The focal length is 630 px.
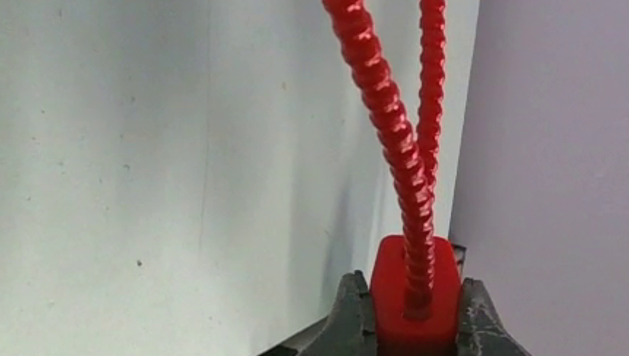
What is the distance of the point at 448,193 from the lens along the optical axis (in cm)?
76.3

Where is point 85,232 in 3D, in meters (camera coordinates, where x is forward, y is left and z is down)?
(0.338, 0.112, 0.028)

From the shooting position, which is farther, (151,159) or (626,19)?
(626,19)

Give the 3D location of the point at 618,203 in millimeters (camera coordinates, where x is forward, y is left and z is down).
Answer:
(697, -360, 30)

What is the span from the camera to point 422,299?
0.370 feet

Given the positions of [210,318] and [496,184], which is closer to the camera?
[210,318]

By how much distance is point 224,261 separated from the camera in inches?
16.86

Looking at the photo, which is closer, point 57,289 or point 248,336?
point 57,289

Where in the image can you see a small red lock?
[415,330]

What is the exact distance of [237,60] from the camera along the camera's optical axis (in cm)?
40.4

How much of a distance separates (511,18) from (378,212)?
32.0 cm

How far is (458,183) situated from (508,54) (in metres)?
0.175

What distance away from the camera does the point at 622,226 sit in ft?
2.284

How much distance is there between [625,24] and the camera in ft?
2.206

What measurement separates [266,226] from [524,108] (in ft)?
1.401

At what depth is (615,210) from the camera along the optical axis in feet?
2.293

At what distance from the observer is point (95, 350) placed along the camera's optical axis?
0.355 m

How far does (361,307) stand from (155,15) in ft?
0.884
